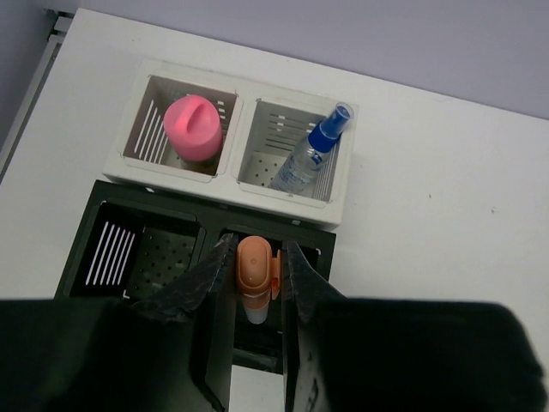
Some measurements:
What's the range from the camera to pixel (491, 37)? 34.9 cm
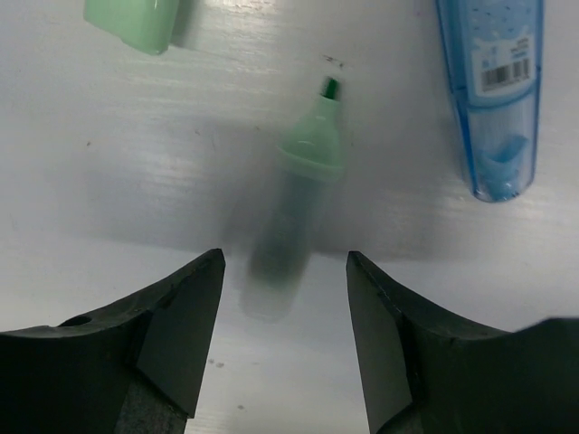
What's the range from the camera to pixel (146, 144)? 13.1 cm
